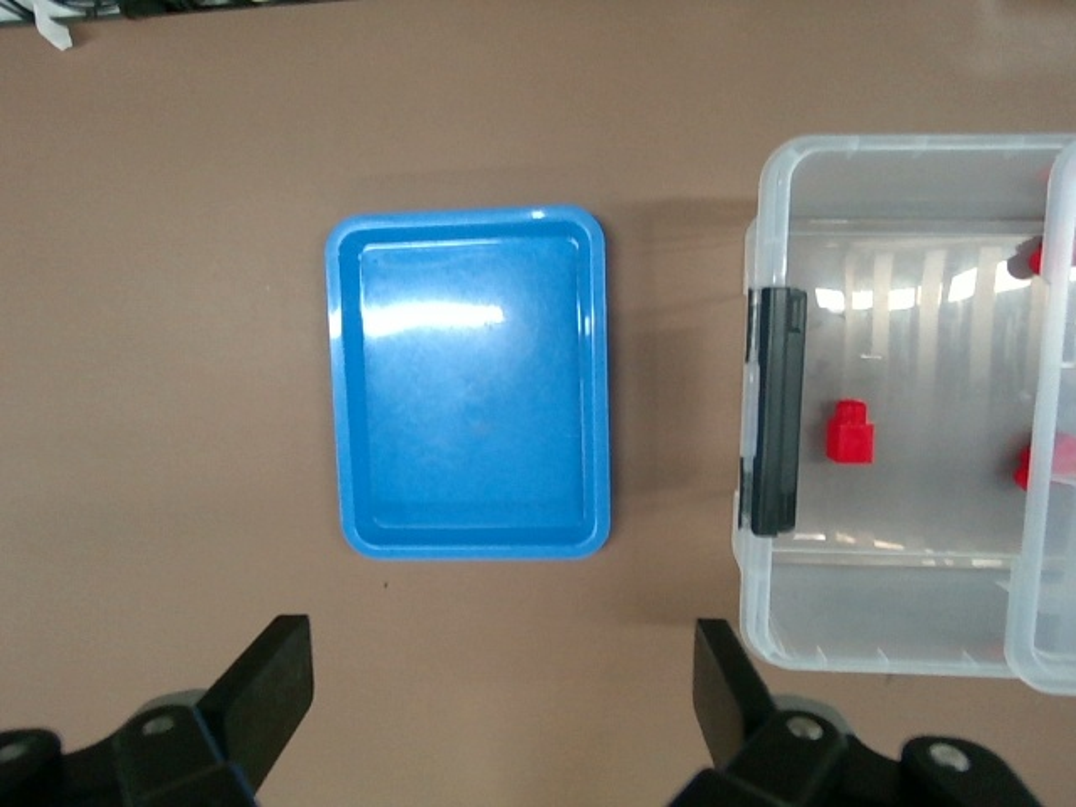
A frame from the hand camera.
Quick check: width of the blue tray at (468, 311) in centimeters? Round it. I'd say 26 centimetres.
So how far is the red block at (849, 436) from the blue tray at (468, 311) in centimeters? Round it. My estimate is 37 centimetres.
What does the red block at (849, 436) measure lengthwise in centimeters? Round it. 6 centimetres.
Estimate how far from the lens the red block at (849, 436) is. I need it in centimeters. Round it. Approximately 59 centimetres.
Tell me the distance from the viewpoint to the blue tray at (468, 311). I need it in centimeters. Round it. Its depth is about 64 centimetres.
